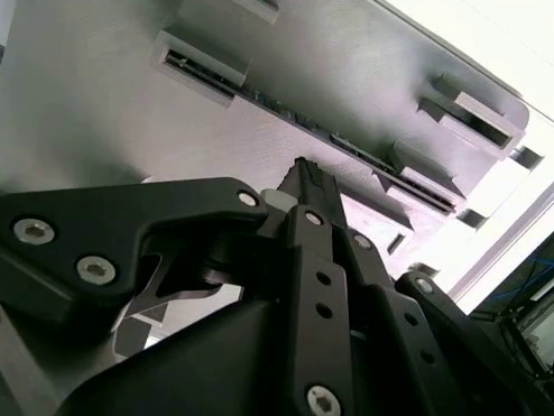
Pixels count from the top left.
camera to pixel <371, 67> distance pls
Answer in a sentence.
That's 19.1 cm.

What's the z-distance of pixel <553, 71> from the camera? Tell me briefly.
Looks like 19.7 cm.

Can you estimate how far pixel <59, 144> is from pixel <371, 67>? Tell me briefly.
roughly 14.7 cm

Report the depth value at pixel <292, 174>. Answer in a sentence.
That's 16.4 cm.

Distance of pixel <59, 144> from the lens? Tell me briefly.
Maybe 20.8 cm.

